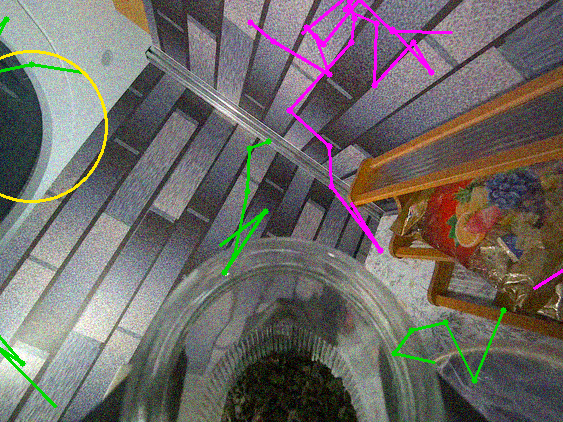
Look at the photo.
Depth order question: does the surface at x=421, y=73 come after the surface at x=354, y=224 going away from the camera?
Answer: no
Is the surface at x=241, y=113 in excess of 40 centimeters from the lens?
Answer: yes
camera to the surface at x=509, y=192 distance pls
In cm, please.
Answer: 31.0 centimeters
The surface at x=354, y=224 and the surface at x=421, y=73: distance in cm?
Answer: 55.5 centimeters
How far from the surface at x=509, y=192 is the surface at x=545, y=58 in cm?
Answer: 19.9 centimeters
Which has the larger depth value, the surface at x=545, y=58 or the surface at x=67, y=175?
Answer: the surface at x=67, y=175
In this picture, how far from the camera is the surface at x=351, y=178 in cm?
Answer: 84.1 centimeters
